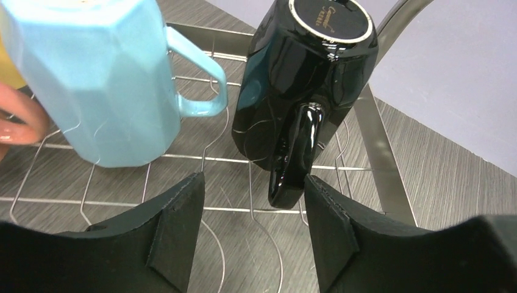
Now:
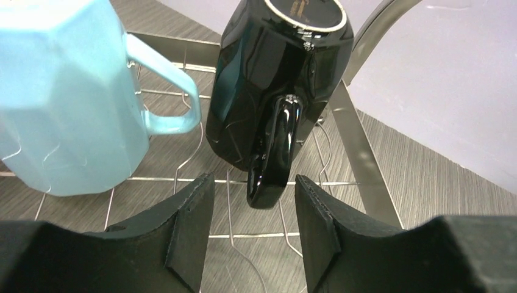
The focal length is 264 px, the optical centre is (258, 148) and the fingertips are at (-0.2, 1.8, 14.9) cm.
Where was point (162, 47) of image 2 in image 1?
[194, 37]
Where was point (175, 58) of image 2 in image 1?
[205, 47]
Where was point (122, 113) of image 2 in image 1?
[160, 97]
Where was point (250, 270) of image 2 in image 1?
[268, 243]
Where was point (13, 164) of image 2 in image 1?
[71, 137]
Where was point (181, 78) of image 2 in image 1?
[212, 66]
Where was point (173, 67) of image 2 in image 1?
[204, 55]
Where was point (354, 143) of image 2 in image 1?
[372, 132]
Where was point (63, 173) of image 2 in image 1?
[110, 146]
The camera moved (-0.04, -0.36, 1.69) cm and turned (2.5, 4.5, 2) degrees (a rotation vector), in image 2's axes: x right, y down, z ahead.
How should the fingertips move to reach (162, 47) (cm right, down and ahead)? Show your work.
Same point in image 1: (194, 37)
Lens distortion: small
Without the rotation = (194, 37) rotated by (-2.5, -4.5, -2) degrees = (169, 51)
Shift in x = 169 - 162 = 7 px, too small to triangulate
Depth ≈ 23.9 cm
Right of the camera = (x - centre x) * depth / focal length = (162 - 258) * 23.9 / 264 = -8.7 cm
Down from the camera = (y - centre y) * depth / focal length = (47 - 148) * 23.9 / 264 = -9.1 cm
From the fingertips = (right, down, depth) - fingertips = (-8.7, -9.1, 23.9) - (-0.2, 1.8, 14.9) = (-8.5, -10.9, 9.0) cm
If I closed now, would that point be between the fingertips? no
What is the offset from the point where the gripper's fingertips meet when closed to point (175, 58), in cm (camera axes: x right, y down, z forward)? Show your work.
Same point in image 1: (205, 47)
Lens distortion: small
Without the rotation = (205, 47) rotated by (-2.5, -4.5, -2) degrees = (181, 60)
Shift in x = 181 - 175 = 6 px, too small to triangulate
Depth ≈ 25.3 cm
Right of the camera = (x - centre x) * depth / focal length = (175 - 258) * 25.3 / 264 = -8.0 cm
Down from the camera = (y - centre y) * depth / focal length = (58 - 148) * 25.3 / 264 = -8.6 cm
From the fingertips = (right, down, depth) - fingertips = (-8.0, -8.6, 25.3) - (-0.2, 1.8, 14.9) = (-7.8, -10.4, 10.4) cm
If I closed now, would that point be between the fingertips? no
